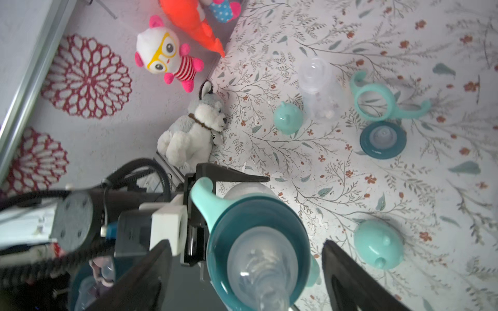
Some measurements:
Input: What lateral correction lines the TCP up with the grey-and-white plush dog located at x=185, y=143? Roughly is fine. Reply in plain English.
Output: Around 17 cm to the left.
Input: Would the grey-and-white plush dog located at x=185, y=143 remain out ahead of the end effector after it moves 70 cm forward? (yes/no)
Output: No.
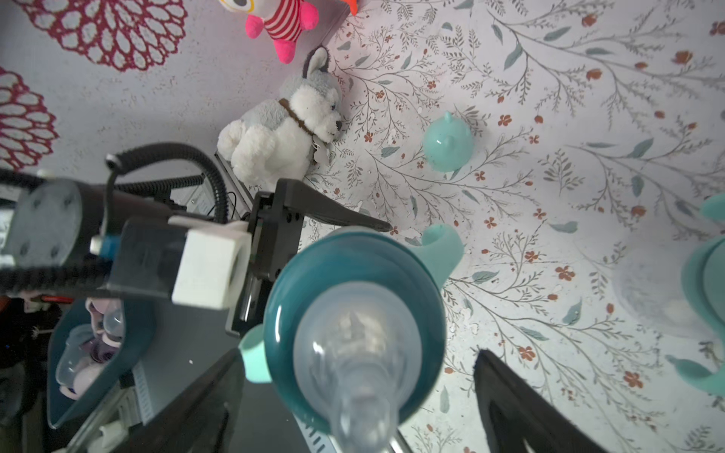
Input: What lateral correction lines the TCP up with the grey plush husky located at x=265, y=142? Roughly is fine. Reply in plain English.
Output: Around 15 cm to the left.
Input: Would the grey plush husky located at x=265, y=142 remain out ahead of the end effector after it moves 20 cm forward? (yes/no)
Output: Yes.
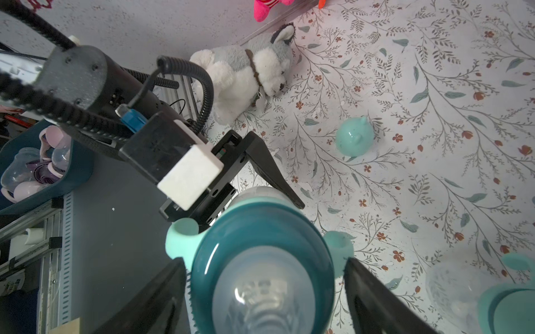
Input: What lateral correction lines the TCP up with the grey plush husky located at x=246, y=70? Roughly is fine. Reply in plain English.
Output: Around 4 cm to the left.
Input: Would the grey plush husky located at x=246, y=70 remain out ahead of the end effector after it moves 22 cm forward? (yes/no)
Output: Yes.
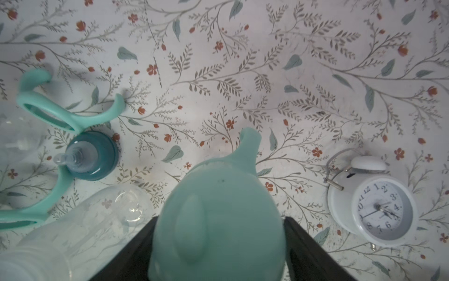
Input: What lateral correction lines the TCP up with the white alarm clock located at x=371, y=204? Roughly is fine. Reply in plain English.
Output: Around 19 cm to the right.
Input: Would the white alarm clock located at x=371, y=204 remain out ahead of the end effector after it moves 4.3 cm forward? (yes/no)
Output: Yes.
